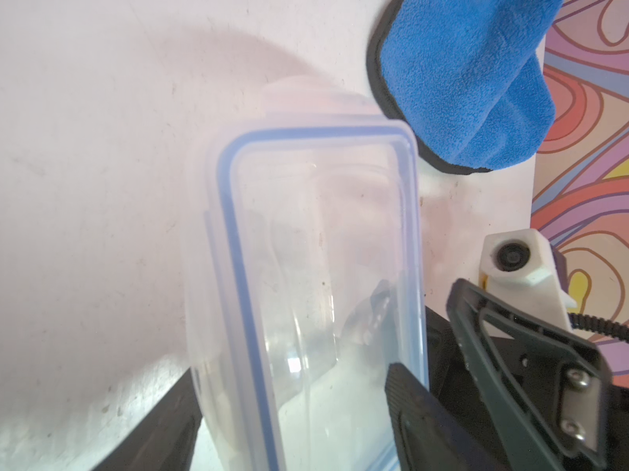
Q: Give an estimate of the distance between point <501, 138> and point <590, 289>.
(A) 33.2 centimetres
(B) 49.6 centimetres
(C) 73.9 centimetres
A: (A) 33.2 centimetres
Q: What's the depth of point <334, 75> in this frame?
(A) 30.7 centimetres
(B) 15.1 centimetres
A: (B) 15.1 centimetres
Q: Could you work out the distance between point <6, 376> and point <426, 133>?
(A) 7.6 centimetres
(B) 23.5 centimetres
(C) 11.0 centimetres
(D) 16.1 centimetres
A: (B) 23.5 centimetres
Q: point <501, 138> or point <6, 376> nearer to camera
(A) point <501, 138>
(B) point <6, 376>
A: (B) point <6, 376>
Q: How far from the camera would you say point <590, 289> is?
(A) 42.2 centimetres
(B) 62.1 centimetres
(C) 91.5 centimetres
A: (A) 42.2 centimetres
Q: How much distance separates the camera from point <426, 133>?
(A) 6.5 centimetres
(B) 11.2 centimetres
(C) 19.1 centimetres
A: (C) 19.1 centimetres
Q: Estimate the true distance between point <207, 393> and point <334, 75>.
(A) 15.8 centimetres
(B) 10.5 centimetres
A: (A) 15.8 centimetres
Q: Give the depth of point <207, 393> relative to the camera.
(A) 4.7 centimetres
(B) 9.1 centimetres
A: (B) 9.1 centimetres
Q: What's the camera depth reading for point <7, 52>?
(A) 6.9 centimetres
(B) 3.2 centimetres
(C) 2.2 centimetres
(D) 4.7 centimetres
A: (A) 6.9 centimetres
